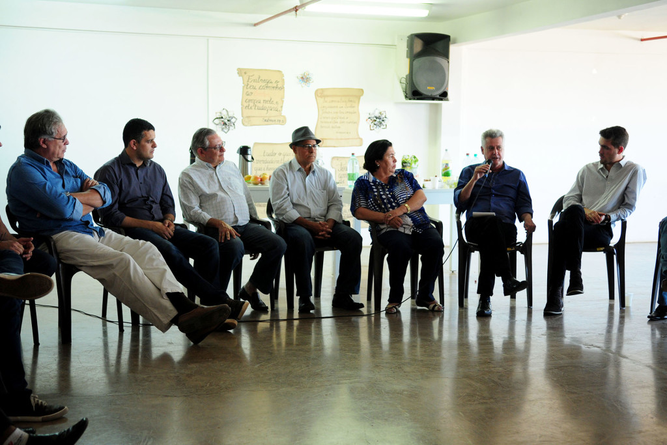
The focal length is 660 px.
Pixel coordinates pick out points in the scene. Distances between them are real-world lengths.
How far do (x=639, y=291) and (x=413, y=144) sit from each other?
3181 mm

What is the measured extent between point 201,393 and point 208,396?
4 centimetres

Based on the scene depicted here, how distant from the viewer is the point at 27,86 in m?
6.28

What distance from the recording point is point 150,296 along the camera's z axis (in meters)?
3.22

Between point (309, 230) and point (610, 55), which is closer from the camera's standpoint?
point (309, 230)

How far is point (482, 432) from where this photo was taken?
2.31m

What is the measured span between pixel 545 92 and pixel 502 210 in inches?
144

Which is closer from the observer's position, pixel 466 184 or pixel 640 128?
pixel 466 184

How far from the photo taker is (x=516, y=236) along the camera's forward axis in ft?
14.4

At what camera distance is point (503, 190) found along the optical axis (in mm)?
4480

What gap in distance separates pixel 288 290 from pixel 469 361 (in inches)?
56.3

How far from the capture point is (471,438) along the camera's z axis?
226 centimetres

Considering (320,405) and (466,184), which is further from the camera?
(466,184)

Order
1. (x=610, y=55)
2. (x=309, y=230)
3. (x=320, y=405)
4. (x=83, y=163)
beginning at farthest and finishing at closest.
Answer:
(x=610, y=55), (x=83, y=163), (x=309, y=230), (x=320, y=405)

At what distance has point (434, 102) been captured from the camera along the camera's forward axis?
7.15 meters

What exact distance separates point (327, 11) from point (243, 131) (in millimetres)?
1495

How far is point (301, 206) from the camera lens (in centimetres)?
441

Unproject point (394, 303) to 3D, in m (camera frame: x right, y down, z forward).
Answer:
(0.38, 0.51, 4.15)

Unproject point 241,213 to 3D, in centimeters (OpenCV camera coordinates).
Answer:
(-59, -6, 423)

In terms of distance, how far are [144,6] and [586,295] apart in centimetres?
482

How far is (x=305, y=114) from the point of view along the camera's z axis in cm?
707

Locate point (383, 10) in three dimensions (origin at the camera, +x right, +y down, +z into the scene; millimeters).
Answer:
(487, -2041, 6344)

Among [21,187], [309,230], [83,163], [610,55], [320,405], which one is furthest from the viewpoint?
[610,55]
